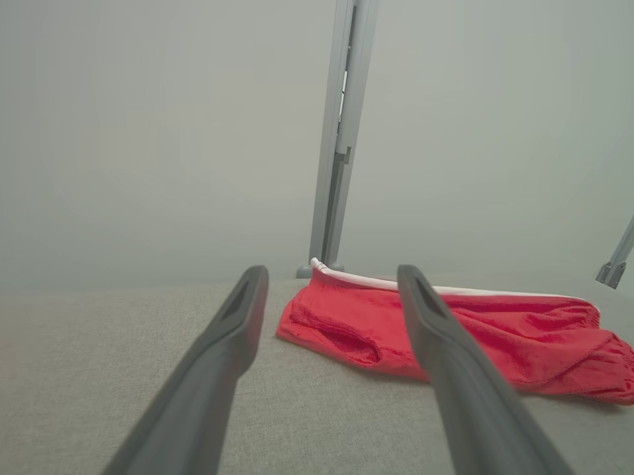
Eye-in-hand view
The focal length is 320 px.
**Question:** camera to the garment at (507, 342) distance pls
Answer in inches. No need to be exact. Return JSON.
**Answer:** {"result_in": 10}

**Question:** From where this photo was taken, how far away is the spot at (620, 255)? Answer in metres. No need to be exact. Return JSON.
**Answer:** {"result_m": 0.99}

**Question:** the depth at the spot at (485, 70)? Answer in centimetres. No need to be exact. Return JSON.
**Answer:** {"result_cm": 65}

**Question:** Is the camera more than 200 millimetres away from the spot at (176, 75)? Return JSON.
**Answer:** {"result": true}

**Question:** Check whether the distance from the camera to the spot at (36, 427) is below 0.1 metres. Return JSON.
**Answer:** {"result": false}

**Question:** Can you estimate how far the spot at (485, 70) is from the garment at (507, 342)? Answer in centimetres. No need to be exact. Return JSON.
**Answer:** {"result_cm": 62}

